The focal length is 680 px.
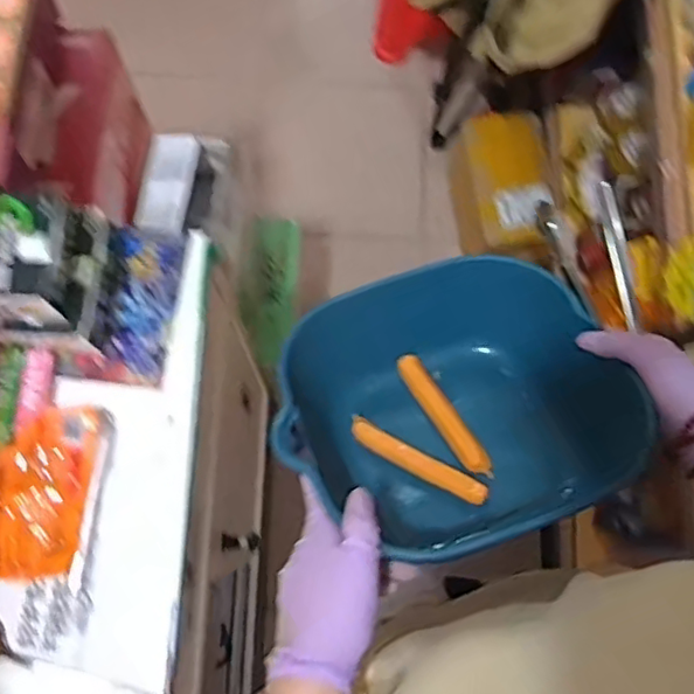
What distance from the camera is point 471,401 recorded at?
63.3 centimetres

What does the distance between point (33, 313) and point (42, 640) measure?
0.257 m

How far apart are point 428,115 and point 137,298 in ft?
3.943

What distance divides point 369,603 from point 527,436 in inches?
10.25

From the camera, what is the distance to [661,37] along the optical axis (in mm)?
1030

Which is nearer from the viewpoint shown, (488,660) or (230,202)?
(488,660)

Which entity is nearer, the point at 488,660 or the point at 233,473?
the point at 488,660

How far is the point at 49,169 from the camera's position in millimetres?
729

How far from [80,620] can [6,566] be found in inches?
2.90

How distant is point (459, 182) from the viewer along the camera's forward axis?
1409mm

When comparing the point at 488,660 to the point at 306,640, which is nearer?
the point at 488,660

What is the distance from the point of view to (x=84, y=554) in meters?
0.547

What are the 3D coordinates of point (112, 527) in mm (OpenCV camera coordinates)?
(-190, 146, 554)

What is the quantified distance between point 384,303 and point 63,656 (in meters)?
0.387

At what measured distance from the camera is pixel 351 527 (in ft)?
1.428

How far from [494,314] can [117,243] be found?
339mm

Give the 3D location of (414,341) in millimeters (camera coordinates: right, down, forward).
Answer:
(62, -5, 627)

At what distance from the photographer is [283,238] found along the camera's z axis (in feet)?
3.837

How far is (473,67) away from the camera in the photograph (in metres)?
1.534

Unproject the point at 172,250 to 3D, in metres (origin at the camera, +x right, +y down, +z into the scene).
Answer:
(-0.156, -0.086, 0.612)

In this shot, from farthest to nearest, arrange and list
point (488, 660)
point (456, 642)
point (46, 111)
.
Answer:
1. point (46, 111)
2. point (456, 642)
3. point (488, 660)

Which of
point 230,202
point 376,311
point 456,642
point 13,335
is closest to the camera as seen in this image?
point 456,642

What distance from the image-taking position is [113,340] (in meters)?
0.595
